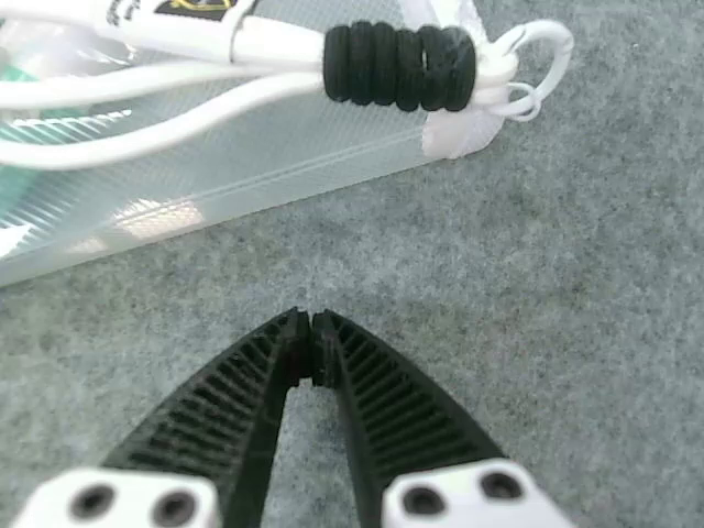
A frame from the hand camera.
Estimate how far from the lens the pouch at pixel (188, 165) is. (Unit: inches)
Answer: 5.6
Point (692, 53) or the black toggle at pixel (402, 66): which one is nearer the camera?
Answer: black toggle at pixel (402, 66)
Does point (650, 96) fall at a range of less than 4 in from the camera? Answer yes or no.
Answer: no
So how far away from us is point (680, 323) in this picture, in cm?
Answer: 14.4
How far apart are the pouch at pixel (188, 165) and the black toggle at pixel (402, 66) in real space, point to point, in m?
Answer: 0.070
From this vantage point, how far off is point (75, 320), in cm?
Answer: 13.7
